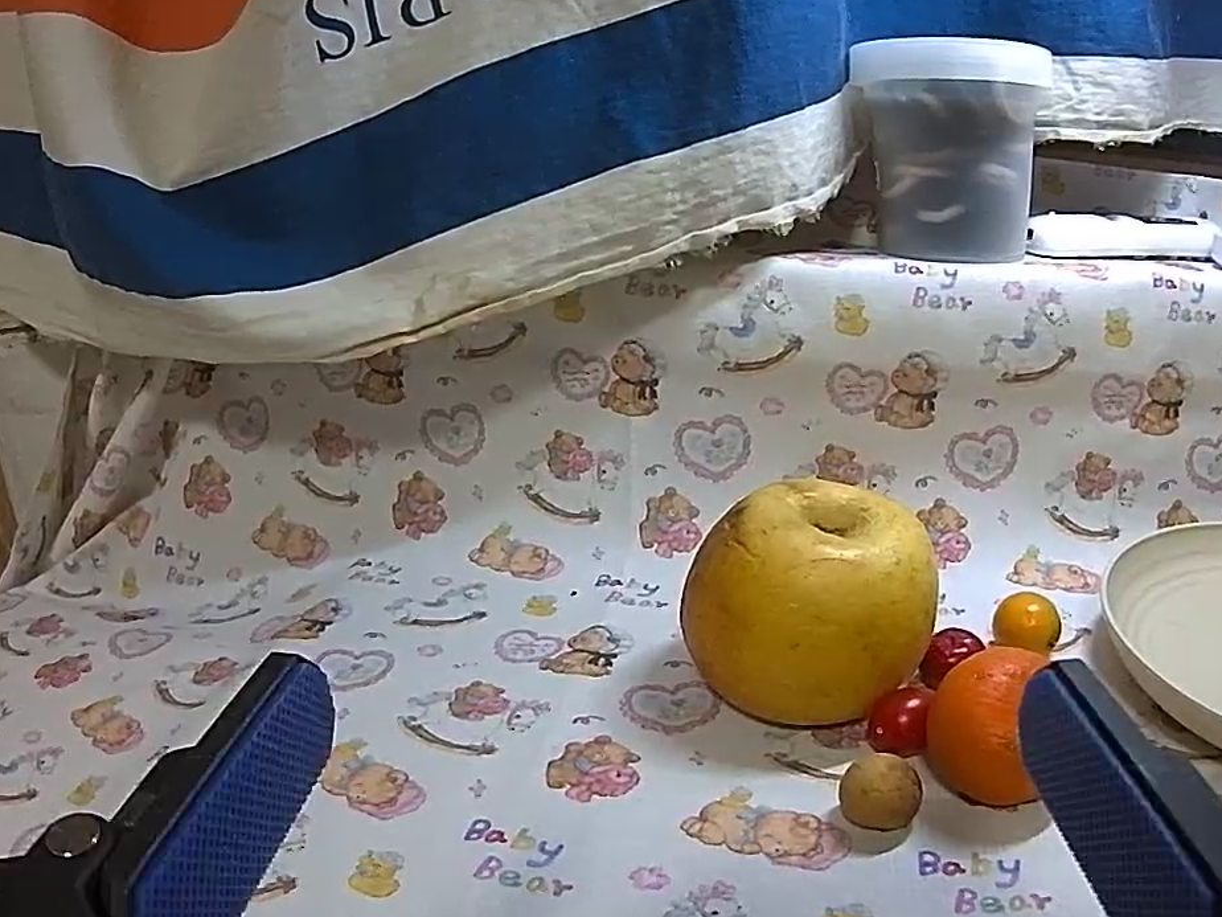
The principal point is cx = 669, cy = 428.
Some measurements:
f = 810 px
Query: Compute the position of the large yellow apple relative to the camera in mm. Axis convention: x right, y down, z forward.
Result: (43, 52, 243)
